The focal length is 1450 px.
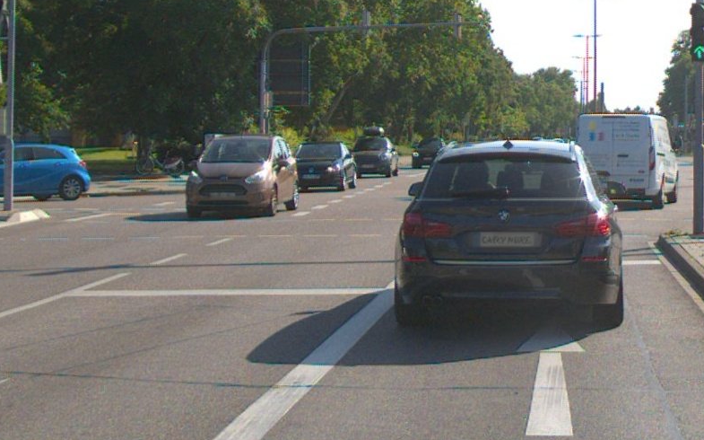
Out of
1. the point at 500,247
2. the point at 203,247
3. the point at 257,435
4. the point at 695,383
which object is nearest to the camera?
the point at 257,435

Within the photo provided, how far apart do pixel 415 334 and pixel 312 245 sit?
9.83 meters

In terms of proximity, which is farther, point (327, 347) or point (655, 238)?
point (655, 238)

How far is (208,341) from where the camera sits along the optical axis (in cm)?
1134

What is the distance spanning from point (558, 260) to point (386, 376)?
1.87m

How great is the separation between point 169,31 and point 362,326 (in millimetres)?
43404

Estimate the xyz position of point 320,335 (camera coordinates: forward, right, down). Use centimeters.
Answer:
(1155, -23, 85)

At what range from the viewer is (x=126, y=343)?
11.3 metres

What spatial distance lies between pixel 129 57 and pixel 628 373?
4830 cm

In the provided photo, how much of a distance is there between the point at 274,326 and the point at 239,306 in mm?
1607

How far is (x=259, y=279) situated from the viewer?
16222mm

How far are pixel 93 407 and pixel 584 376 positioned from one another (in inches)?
118

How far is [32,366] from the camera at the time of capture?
10.4 m

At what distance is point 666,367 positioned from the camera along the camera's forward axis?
9582mm

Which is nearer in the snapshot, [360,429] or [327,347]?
[360,429]

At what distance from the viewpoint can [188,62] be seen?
56685 mm

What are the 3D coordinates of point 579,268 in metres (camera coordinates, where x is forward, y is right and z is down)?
(10.64, 1.68, 0.35)

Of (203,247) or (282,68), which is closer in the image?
(203,247)

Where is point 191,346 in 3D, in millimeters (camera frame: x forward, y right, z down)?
(11122, -1174, 887)

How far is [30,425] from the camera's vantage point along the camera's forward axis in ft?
26.7

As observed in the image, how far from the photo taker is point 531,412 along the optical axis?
7.96 m

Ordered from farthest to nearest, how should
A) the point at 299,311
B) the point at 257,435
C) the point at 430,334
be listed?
the point at 299,311 > the point at 430,334 > the point at 257,435

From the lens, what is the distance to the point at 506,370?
9.51 meters
